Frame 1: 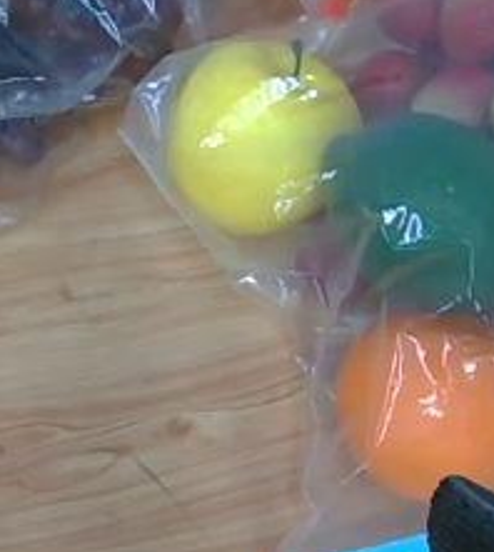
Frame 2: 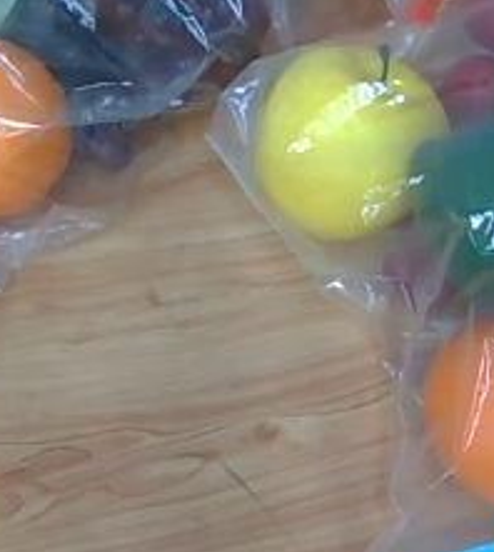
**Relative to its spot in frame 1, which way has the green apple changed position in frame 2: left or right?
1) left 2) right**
2)

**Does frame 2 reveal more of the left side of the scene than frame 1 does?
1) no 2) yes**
2)

